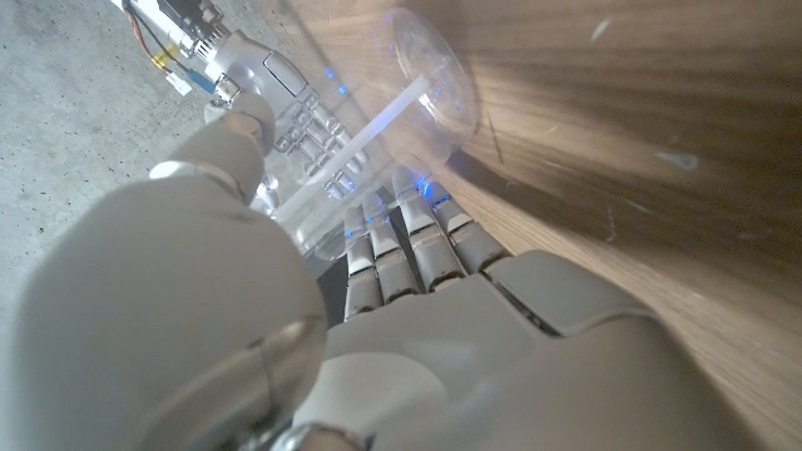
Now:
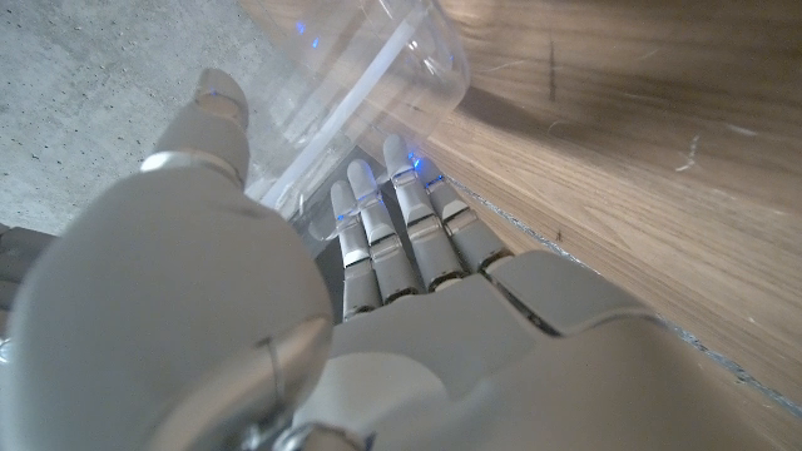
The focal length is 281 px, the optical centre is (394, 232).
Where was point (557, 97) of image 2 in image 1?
[503, 159]
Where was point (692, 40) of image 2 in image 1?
[577, 121]
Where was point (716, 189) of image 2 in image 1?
[642, 264]
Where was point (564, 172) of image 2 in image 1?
[528, 231]
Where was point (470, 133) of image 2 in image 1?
[455, 185]
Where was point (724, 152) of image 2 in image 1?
[634, 226]
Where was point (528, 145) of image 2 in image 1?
[496, 202]
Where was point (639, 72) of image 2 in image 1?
[551, 143]
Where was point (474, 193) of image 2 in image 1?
hidden
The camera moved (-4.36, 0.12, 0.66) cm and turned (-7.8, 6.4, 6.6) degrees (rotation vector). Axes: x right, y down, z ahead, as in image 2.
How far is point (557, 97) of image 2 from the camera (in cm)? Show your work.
In image 1: (503, 159)
Lens distortion: small, but non-square pixels can throw off triangulation
Depth by eye: about 13.5 cm
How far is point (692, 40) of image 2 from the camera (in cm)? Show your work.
In image 1: (577, 121)
Lens distortion: small, but non-square pixels can throw off triangulation
Depth by eye: about 8.2 cm
